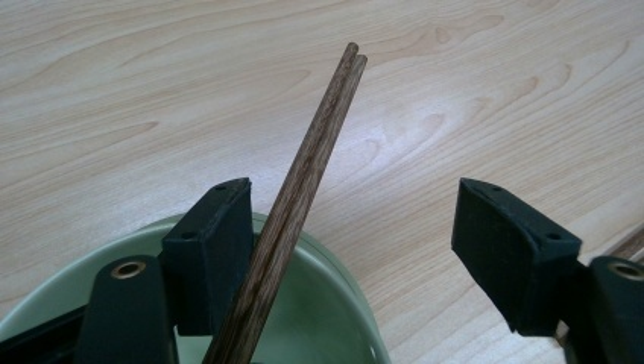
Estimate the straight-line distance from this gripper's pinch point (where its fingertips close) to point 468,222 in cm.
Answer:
3.8

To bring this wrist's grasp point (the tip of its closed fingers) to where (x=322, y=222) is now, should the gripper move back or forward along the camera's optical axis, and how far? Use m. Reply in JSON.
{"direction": "forward", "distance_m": 0.067}

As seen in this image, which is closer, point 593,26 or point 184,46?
point 184,46

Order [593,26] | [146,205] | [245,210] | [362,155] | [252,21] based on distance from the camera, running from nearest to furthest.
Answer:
[245,210], [146,205], [362,155], [252,21], [593,26]

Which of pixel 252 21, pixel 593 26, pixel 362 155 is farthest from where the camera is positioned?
pixel 593 26

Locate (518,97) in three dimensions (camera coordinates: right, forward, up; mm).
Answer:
(136, 227, 59)

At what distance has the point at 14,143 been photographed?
176 millimetres

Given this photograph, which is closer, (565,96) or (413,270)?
(413,270)

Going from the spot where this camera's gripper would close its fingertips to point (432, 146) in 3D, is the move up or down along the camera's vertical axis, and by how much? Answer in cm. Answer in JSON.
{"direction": "up", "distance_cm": 3.0}

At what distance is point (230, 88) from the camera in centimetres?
20.4

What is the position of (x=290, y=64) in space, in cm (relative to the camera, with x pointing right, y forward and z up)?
(-2.1, 21.5, 7.7)

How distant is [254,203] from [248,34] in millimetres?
119

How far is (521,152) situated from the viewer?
0.212 metres

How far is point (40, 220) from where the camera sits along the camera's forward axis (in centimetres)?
16.4

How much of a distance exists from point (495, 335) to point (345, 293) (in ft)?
0.383

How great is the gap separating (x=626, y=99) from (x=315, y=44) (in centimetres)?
22.8

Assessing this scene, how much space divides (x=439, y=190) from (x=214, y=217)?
0.153 metres

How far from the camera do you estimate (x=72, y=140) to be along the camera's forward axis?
0.180 meters

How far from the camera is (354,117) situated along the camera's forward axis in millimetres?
206

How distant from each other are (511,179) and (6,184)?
0.282 meters

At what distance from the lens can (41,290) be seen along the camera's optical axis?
0.092 metres

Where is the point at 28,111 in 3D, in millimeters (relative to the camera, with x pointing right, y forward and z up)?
(-165, 183, 40)

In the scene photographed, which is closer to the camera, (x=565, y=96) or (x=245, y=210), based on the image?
(x=245, y=210)

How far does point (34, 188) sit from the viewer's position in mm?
169

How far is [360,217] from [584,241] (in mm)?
135

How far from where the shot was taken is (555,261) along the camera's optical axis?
6.7 cm

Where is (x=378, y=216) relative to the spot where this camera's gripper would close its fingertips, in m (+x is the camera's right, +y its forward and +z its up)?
(0.022, 0.072, -0.011)
